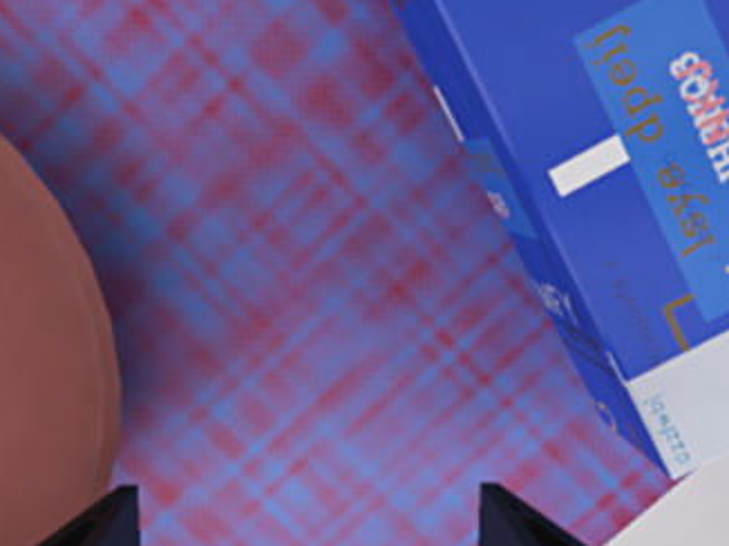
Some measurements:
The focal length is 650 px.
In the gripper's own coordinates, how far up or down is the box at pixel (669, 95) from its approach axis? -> up 79 millimeters
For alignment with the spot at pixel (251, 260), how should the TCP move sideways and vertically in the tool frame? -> left 13 millimeters and up 46 millimeters
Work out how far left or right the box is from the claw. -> right 61 millimeters
